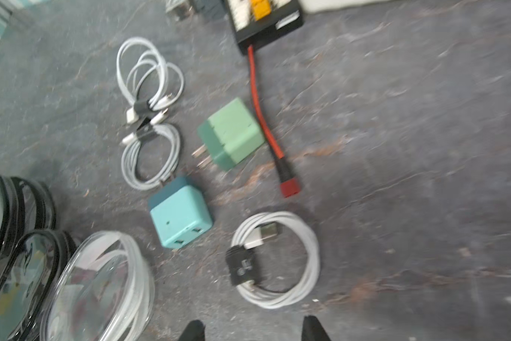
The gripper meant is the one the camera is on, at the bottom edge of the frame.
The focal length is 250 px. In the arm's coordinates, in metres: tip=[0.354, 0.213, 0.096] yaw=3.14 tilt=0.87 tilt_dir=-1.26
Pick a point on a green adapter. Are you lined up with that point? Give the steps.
Green adapter: pixel (229, 133)
Going straight down, the gripper lands at: (295, 319)
Offset right in the picture ≈ -0.041 m
Offset up in the picture ≈ 0.131 m
Picture right, in the arm's axes = (cos(yaw), sin(yaw)) = (cos(3.14), sin(3.14)) = (-1.000, 0.002)
Picture up, in the arm's axes = (-sin(yaw), cos(yaw)) = (-0.002, -1.000)
Move = offset right × picture right + offset up × picture up = -0.041 × (-1.000, 0.002) + 0.131 × (-0.002, -1.000) = (0.041, -0.131) m
New position = tip + move = (0.354, 0.213) + (0.041, -0.131) = (0.395, 0.082) m
Length of the move = √(0.041² + (-0.131)²) = 0.137 m
Lined up (within 0.02 m)? 0.137 ≥ 0.02, so no
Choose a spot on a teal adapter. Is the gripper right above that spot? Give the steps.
Teal adapter: pixel (177, 205)
Going straight down, the gripper lands at: (295, 319)
Offset right in the picture ≈ -0.087 m
Offset up in the picture ≈ 0.079 m
Picture right, in the arm's axes = (cos(yaw), sin(yaw)) = (cos(3.14), sin(3.14)) = (-1.000, 0.002)
Picture up, in the arm's axes = (-sin(yaw), cos(yaw)) = (-0.002, -1.000)
Move = offset right × picture right + offset up × picture up = -0.087 × (-1.000, 0.002) + 0.079 × (-0.002, -1.000) = (0.087, -0.079) m
New position = tip + move = (0.354, 0.213) + (0.087, -0.079) = (0.441, 0.134) m
Length of the move = √(0.087² + (-0.079)²) = 0.118 m
Lined up (within 0.02 m)? 0.118 ≥ 0.02, so no
